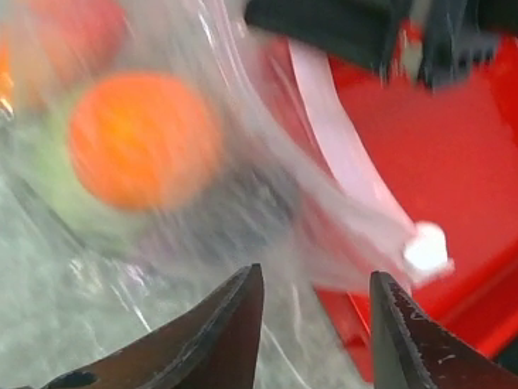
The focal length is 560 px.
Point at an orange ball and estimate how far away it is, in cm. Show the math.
Position in the image: (143, 140)
Endpoints: (131, 73), (158, 208)
Span in pixels = √((158 - 131)² + (208 - 73)²) = 138 px
Real span ≈ 7.1 cm
Distance = focal length · real span / span in pixels = 560 · 7.1 / 138 = 28.8 cm
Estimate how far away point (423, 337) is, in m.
0.096
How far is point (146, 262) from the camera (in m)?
0.391
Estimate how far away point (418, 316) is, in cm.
10.8
